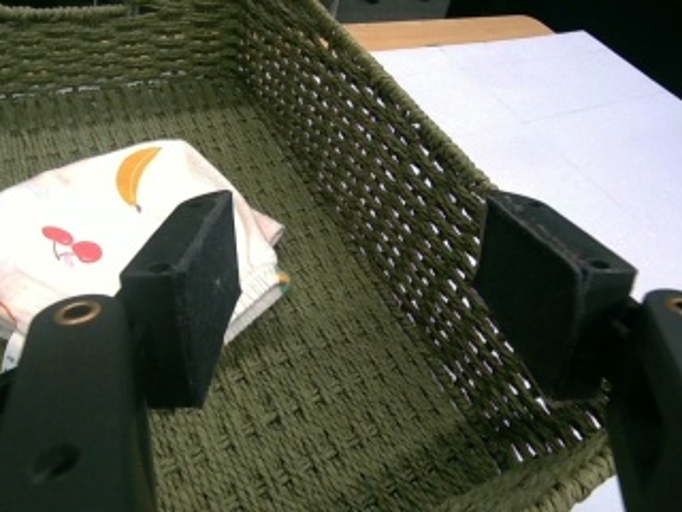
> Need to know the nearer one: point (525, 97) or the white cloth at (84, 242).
The white cloth at (84, 242)
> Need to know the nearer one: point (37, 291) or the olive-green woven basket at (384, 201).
Point (37, 291)
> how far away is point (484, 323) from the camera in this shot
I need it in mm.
218 millimetres
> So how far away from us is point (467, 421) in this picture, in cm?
24.8 centimetres
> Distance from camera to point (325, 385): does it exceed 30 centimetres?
No
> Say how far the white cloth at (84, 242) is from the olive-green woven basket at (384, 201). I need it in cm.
16.6 centimetres
